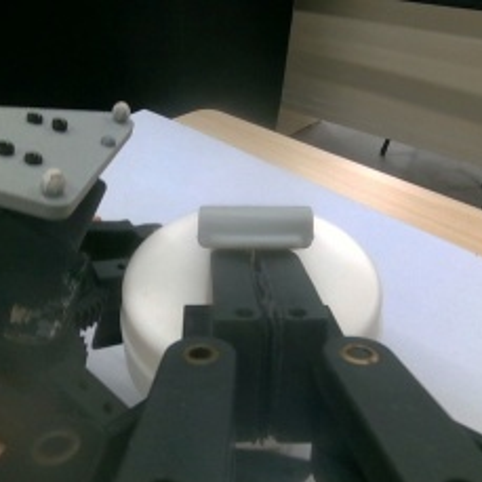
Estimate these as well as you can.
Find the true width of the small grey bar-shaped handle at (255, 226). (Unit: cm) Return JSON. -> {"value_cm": 1.0}
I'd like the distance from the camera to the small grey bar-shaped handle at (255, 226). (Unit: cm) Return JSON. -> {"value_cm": 11.0}
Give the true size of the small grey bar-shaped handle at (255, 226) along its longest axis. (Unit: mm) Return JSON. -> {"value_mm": 27}
